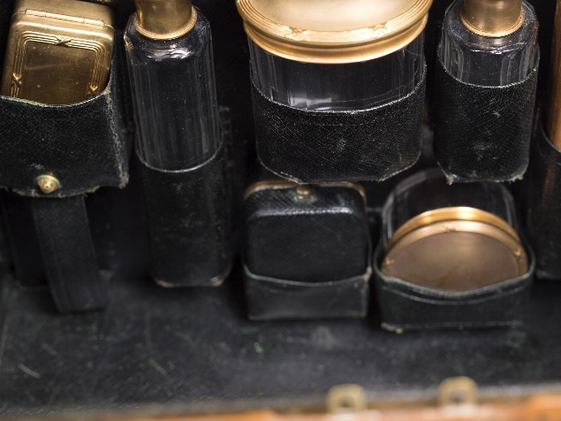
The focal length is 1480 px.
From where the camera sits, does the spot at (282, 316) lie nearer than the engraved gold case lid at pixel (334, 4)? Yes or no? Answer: no
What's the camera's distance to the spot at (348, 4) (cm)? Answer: 60.3 cm.
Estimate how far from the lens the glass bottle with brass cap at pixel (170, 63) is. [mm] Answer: About 616 mm.
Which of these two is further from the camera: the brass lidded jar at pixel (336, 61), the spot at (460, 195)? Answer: The spot at (460, 195) is the farther one.
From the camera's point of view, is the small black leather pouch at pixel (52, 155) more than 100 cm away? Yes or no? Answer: no
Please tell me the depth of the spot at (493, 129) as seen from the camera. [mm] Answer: About 641 mm from the camera.
